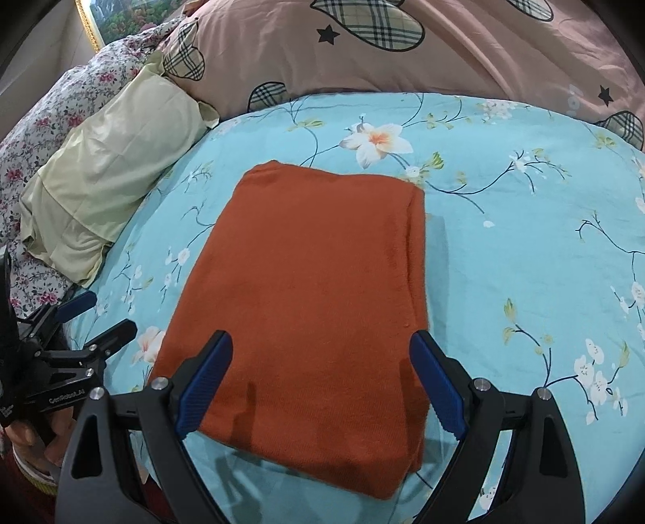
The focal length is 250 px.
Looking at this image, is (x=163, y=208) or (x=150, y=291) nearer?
(x=150, y=291)

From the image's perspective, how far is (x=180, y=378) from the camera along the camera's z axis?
0.076 m

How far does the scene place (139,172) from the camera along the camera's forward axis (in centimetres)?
44.4

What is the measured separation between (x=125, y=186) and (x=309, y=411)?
591mm

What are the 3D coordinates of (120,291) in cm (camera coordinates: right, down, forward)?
(-34.0, 4.1, 32.3)

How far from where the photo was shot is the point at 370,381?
0.444ft

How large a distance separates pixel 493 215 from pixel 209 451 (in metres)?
0.357

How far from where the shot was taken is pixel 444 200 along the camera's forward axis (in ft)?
0.807

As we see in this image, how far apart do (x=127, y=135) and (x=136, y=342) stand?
473 mm

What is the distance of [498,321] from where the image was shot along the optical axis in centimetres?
15.3

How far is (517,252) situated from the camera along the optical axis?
17.7cm

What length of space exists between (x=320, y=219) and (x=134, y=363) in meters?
0.287

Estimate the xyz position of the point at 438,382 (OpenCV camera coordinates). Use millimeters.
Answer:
(46, 45, 81)

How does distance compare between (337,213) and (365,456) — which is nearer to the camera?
(365,456)

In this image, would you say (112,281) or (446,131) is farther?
(112,281)

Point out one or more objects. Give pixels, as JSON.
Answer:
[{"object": "floral bedcover", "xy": [44, 133]}]

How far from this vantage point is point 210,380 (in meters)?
0.090

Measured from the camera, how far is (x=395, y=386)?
12.8 cm
